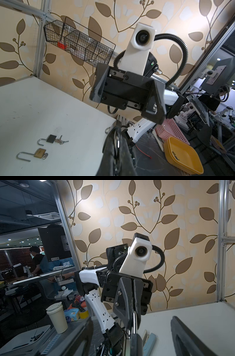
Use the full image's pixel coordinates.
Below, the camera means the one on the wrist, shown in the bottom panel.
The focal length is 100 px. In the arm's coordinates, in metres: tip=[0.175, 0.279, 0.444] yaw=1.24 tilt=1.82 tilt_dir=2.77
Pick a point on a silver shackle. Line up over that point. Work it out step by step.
Silver shackle: pixel (134, 318)
Going straight down, the gripper lands at: (133, 337)
Gap right in the picture ≈ 0.002 m
Gap up in the picture ≈ 0.030 m
Picture right, in the arm's axes = (cos(yaw), sin(yaw)) = (cos(1.24), sin(1.24)) = (0.325, 0.946)
Picture up, in the arm's axes = (-sin(yaw), cos(yaw)) = (-0.946, 0.325)
Move = gap right × picture right + gap up × picture up = 0.002 × (0.325, 0.946) + 0.030 × (-0.946, 0.325) = (-0.028, 0.012) m
Goal = tip + move = (0.175, 0.279) + (-0.028, 0.012) = (0.147, 0.291) m
Distance to move = √((-0.028)² + 0.012²) = 0.030 m
Lined up already (within 0.02 m)? 0.030 ≥ 0.02, so no
